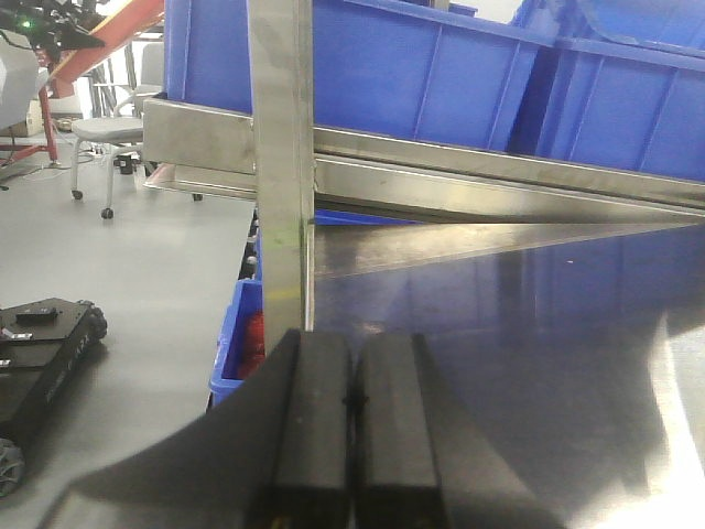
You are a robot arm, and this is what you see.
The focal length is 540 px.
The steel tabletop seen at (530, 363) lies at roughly 37cm from the camera.
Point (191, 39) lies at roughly 64cm from the camera.
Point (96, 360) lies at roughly 161cm from the camera.
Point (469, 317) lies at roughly 43cm from the camera.
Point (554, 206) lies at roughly 66cm from the camera.
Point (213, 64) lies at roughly 65cm from the camera.
